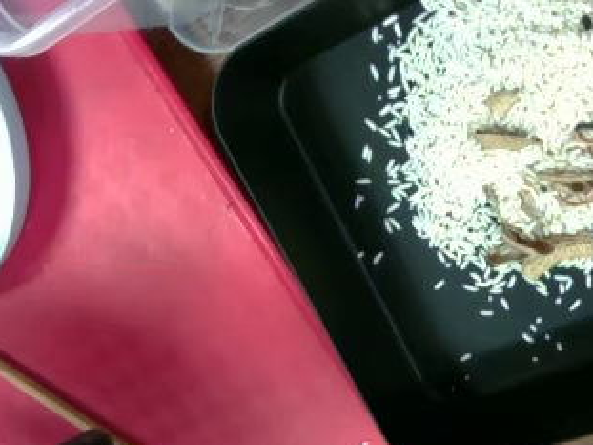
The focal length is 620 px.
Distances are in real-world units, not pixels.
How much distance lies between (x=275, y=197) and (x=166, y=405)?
0.484 ft

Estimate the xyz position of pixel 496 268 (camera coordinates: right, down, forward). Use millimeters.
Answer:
(84, 19, 251)

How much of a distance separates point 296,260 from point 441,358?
8.4cm

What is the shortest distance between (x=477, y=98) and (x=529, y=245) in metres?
0.06

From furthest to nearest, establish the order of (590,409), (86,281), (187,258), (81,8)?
(86,281), (187,258), (590,409), (81,8)

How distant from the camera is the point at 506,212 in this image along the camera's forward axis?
241 mm

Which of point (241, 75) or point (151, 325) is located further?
point (151, 325)

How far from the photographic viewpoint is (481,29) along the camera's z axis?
0.747 feet

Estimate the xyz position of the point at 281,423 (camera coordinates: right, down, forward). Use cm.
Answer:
(-0.6, 10.0, 31.3)

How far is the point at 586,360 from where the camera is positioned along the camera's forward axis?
0.25m

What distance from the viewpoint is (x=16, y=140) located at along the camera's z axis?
11.84 inches

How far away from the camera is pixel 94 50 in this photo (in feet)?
0.96

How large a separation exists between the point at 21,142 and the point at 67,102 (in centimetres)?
2.6

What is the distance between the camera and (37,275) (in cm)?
34.1

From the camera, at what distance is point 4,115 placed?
0.29 meters

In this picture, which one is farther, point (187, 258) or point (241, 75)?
point (187, 258)

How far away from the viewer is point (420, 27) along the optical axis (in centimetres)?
23.7

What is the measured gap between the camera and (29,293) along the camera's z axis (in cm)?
34.6

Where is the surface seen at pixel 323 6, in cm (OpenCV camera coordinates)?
(1.1, -7.8, 22.9)

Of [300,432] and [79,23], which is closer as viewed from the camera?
[79,23]

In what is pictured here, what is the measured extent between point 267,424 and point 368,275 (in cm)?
9.9

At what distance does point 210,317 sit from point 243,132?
4.17 inches

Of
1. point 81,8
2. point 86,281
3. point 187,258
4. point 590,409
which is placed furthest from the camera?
point 86,281
